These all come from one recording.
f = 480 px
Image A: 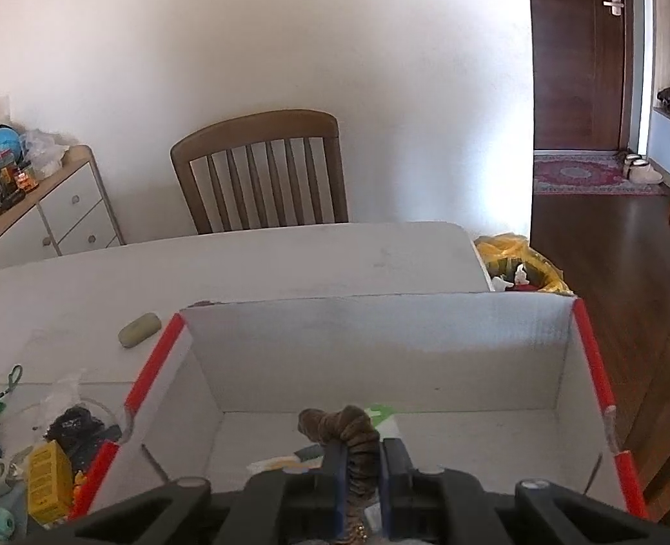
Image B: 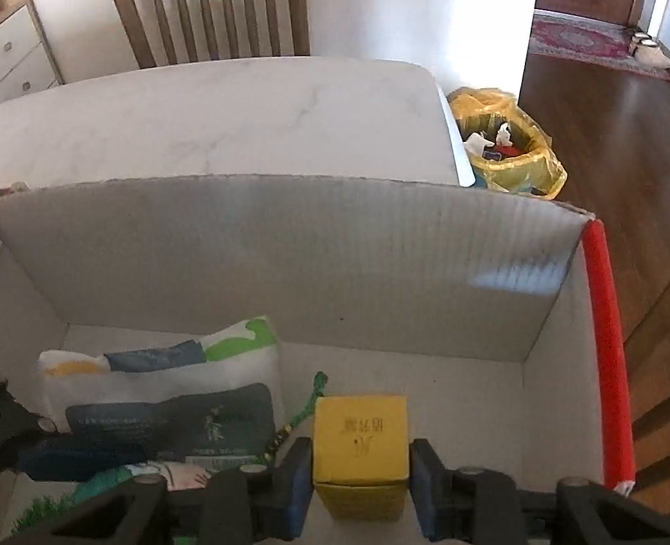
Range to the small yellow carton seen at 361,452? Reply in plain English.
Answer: 14.4 centimeters or so.
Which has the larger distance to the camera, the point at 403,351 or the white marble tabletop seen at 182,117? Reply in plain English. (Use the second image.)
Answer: I think the white marble tabletop seen at 182,117.
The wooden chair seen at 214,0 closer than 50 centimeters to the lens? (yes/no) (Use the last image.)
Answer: No.
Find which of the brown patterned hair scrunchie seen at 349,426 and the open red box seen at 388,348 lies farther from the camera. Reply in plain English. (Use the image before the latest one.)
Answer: The open red box is more distant.
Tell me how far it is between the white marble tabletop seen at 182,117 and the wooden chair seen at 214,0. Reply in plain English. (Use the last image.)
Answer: Around 78.8 centimeters.
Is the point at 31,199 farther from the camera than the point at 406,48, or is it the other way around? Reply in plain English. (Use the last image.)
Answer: The farther one is the point at 406,48.
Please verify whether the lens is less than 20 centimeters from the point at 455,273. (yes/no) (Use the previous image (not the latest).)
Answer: No.
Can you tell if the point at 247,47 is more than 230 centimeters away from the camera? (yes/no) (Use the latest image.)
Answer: No.
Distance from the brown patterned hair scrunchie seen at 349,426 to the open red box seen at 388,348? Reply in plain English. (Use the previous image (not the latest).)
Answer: About 20.2 centimeters, straight-line.
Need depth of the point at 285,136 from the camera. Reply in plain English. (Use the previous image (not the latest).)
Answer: I'd estimate 121.5 centimeters.
